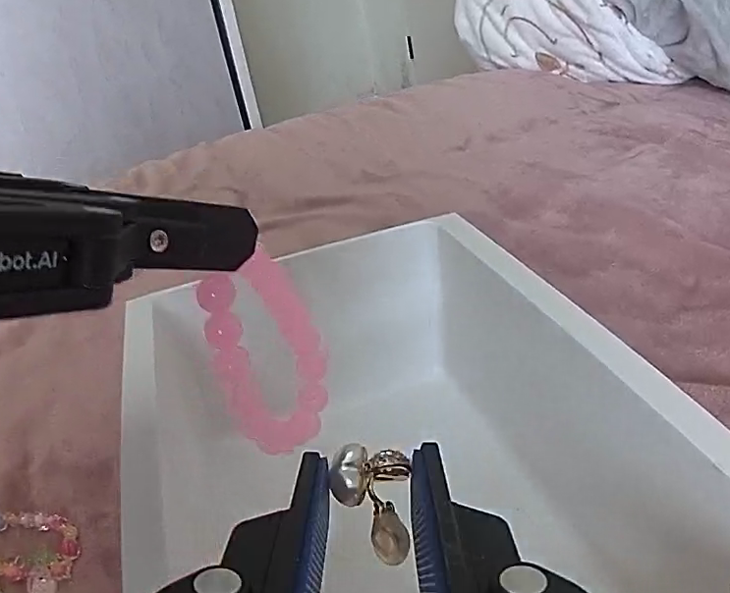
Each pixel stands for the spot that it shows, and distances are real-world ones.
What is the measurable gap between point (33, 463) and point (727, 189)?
1.968 ft

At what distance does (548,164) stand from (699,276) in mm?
212

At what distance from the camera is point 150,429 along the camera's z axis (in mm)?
203

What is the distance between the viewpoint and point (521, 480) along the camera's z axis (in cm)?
28.0

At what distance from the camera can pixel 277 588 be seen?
7.5 cm

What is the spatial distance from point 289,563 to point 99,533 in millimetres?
251

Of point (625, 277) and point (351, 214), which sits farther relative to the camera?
point (351, 214)

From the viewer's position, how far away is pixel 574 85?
0.73m

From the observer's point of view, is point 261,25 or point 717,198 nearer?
point 717,198

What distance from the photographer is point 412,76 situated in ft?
8.52

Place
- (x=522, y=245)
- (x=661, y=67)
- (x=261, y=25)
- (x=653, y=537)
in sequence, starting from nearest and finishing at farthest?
(x=653, y=537)
(x=522, y=245)
(x=661, y=67)
(x=261, y=25)

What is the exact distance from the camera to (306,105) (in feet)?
8.13

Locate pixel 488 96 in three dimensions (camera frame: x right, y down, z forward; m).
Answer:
(0.154, -0.250, 0.715)

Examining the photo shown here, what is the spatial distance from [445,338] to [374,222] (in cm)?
17.7

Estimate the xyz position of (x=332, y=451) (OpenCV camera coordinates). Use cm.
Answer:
(-1.8, 8.5, 32.3)

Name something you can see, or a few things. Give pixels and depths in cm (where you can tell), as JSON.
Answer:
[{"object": "pink bead bracelet", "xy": [264, 360]}, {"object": "pearl-and-gold earring", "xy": [368, 469], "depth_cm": 13.4}, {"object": "white tray", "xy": [569, 439], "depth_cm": 23.4}]

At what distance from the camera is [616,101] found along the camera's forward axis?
26.98 inches

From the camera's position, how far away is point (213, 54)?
1.64 m
